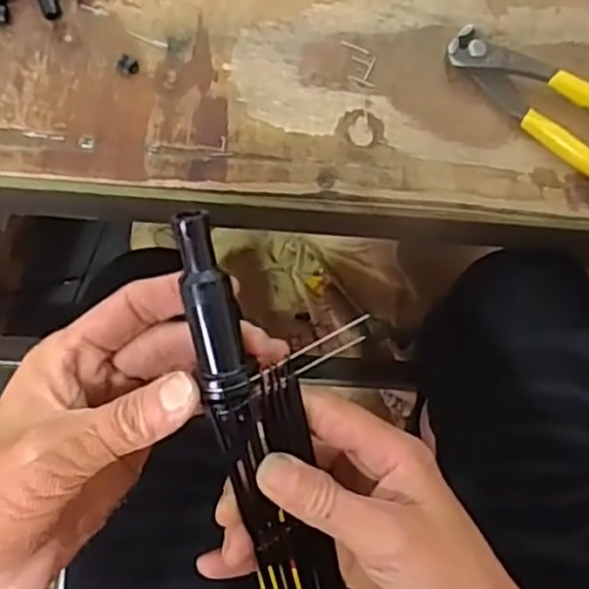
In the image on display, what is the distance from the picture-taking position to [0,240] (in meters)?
0.964

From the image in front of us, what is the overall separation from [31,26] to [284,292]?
0.724 metres

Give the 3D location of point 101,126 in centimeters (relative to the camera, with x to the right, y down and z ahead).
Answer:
(-10.2, -8.9, 38.1)

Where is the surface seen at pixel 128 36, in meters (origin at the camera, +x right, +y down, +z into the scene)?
(-0.091, -0.143, 0.398)

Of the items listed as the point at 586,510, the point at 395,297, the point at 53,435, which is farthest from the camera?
the point at 395,297

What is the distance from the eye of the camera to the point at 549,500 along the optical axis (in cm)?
42.1

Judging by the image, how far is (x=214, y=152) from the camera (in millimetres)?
378

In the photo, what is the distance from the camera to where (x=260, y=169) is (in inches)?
14.86

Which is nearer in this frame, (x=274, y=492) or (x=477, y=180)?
(x=274, y=492)

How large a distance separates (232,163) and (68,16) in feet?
0.412

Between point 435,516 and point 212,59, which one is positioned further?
point 212,59

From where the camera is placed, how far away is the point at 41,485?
248 mm

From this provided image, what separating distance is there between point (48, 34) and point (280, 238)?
0.730 metres

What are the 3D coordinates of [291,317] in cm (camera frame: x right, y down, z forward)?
(-0.3, 3.8, 108.1)

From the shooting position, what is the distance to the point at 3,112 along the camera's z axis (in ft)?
1.256

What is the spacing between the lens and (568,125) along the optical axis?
39.0 cm

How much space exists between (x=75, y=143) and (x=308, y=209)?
0.128 meters

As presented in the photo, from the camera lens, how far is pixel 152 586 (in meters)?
0.398

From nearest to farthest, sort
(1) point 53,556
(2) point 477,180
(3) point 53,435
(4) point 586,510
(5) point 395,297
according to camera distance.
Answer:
(3) point 53,435
(1) point 53,556
(2) point 477,180
(4) point 586,510
(5) point 395,297

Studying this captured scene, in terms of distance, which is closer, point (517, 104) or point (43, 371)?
point (43, 371)

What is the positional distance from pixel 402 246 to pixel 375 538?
0.767m

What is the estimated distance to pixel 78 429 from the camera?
25.4cm

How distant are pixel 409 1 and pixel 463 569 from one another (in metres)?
0.321
